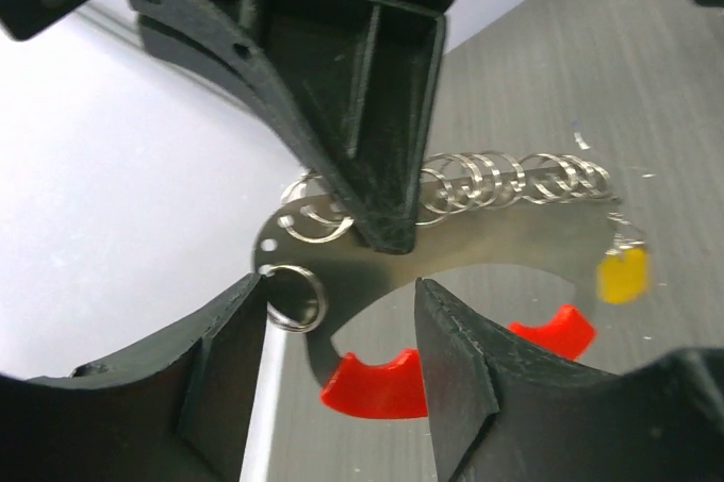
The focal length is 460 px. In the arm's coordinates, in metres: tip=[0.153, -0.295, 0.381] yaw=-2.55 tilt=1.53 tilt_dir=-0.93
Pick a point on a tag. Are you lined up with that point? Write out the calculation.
Tag: pixel (624, 266)
Going straight down, the gripper lands at: (366, 295)
Offset right in the picture ≈ 0.052 m
Offset up in the picture ≈ 0.027 m
Picture right, in the arm's axes = (cos(yaw), sin(yaw)) = (cos(-2.55), sin(-2.55)) = (-0.830, -0.558)
Picture up, in the arm's axes = (-sin(yaw), cos(yaw)) = (0.558, -0.830)
Move = offset right · picture right + offset up · picture up = 0.052 · (-0.830, -0.558) + 0.027 · (0.558, -0.830) = (-0.028, -0.051) m
Target = tip + move = (0.153, -0.295) + (-0.028, -0.051) = (0.125, -0.346) m
Distance to move = √((-0.028)² + (-0.051)²) = 0.058 m
Lined up (within 0.02 m)? 0.058 ≥ 0.02, so no
